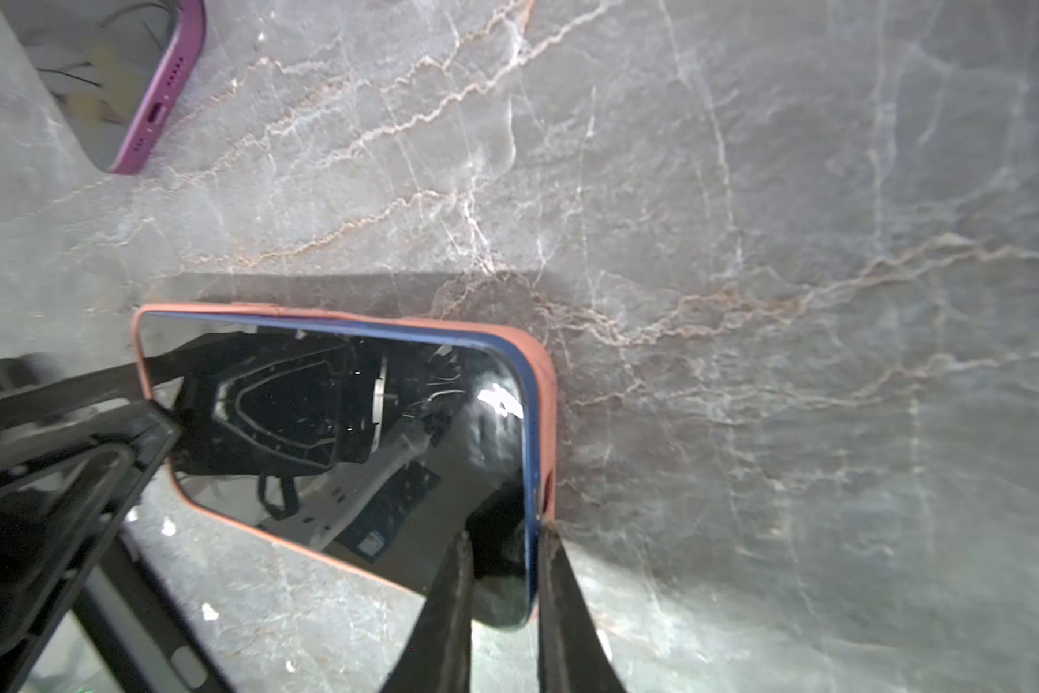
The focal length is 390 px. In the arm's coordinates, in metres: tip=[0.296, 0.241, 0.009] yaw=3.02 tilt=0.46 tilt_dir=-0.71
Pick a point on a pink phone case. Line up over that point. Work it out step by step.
Pink phone case: pixel (178, 61)
Going straight down, the gripper lands at: (498, 556)
Error right in the image ≈ -0.105 m
Error up in the image ≈ 0.118 m
Image right, in the arm's axes = (cos(yaw), sin(yaw)) = (cos(3.02), sin(3.02)) = (-0.993, 0.121)
Image up, in the arm's axes = (-sin(yaw), cos(yaw)) = (-0.121, -0.993)
Move = error right × image right + error up × image up = -0.105 × (-0.993, 0.121) + 0.118 × (-0.121, -0.993) = (0.090, -0.130) m
New position = tip + move = (0.296, 0.241) + (0.090, -0.130) = (0.386, 0.111) m
Distance to move = √(0.090² + (-0.130)²) = 0.158 m
Lined up to begin with (within 0.02 m)? 0.158 ≥ 0.02, so no
